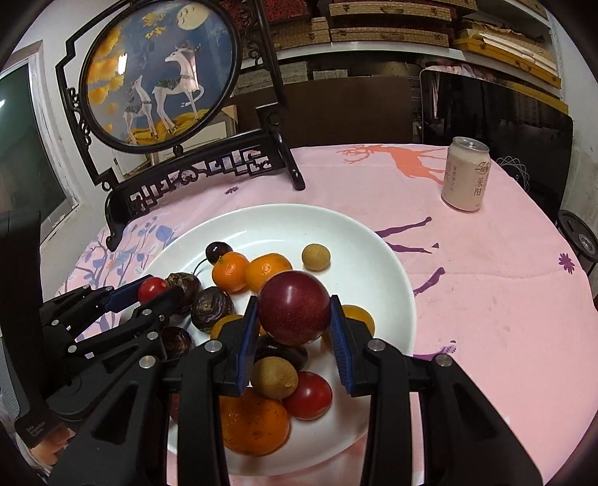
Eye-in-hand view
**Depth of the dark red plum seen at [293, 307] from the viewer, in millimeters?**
The depth of the dark red plum seen at [293, 307] is 97mm.

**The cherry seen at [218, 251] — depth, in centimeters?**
From where the picture was taken, the cherry seen at [218, 251] is about 22cm away.

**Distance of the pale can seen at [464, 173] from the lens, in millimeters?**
The distance from the camera to the pale can seen at [464, 173] is 215mm.

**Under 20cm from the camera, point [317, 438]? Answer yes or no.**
Yes

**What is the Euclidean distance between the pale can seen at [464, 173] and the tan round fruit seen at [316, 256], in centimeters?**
The actual distance between the pale can seen at [464, 173] and the tan round fruit seen at [316, 256] is close to 21cm.

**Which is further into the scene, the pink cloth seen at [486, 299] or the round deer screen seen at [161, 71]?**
Of the pair the pink cloth seen at [486, 299] and the round deer screen seen at [161, 71], the one farther out is the round deer screen.

